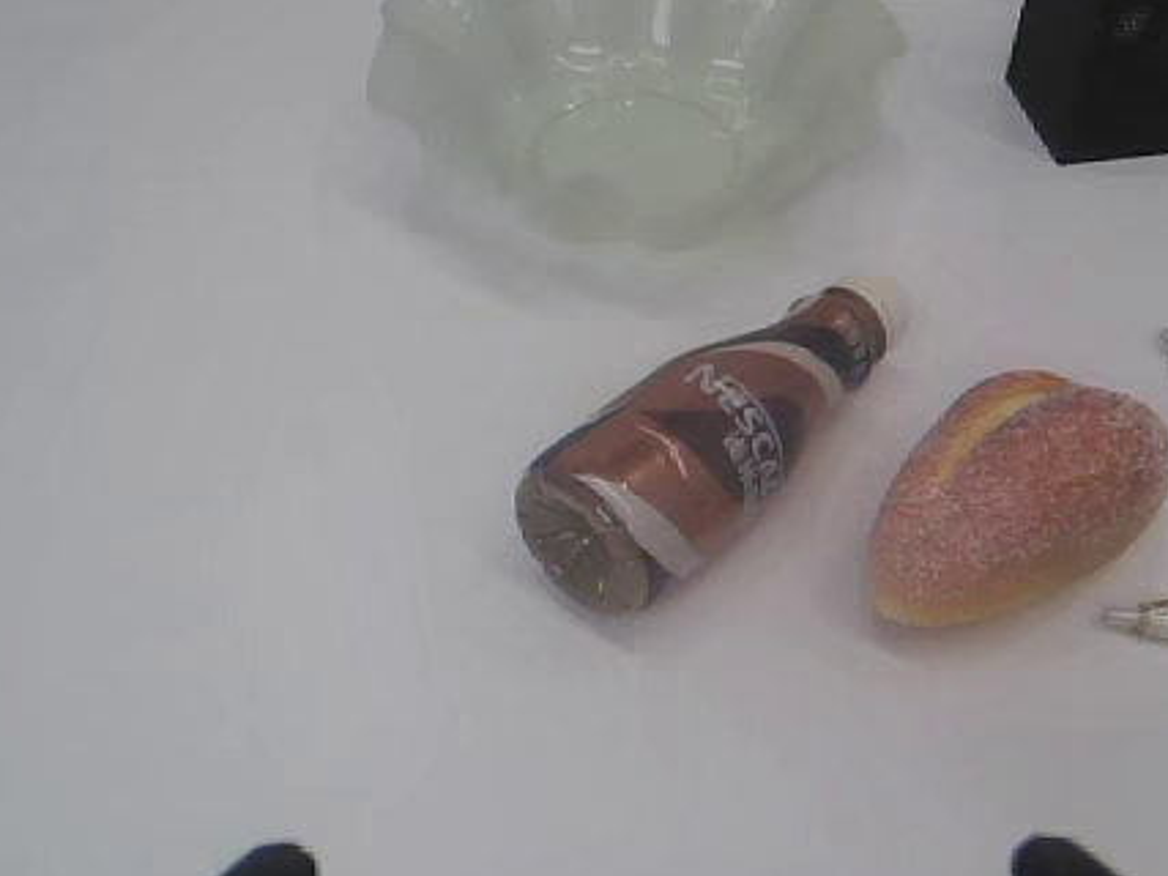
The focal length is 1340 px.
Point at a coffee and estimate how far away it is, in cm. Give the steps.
Location: (690, 464)
Edges: (660, 368), (764, 509)
Span in the image = √((764 − 660)² + (509 − 368)²) = 175 px
True span ≈ 5.6 cm
Distance from the camera = focal length × true span / span in the image = 1340 × 5.6 / 175 = 42.9 cm
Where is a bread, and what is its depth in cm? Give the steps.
Location: (1021, 499)
Edges: (893, 623), (1123, 393)
Span in the image = √((1123 − 893)² + (623 − 393)²) = 325 px
True span ≈ 10.1 cm
Distance from the camera = focal length × true span / span in the image = 1340 × 10.1 / 325 = 41.6 cm
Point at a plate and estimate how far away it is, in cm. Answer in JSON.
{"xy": [638, 94], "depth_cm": 62.2}
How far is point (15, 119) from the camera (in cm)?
61.7
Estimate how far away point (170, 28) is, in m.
0.663
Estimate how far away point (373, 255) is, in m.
0.555
